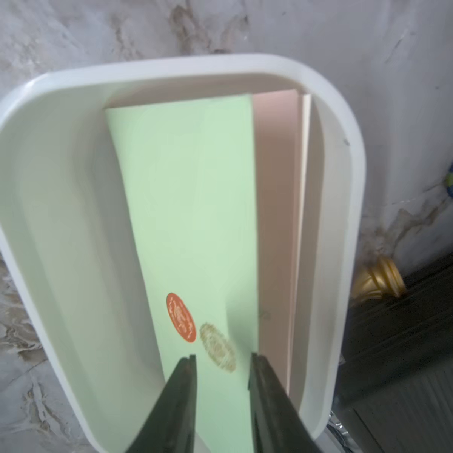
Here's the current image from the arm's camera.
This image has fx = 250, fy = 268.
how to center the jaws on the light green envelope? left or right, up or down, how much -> About 0.017m to the left and 0.069m up.
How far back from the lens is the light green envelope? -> I'd estimate 0.103m.
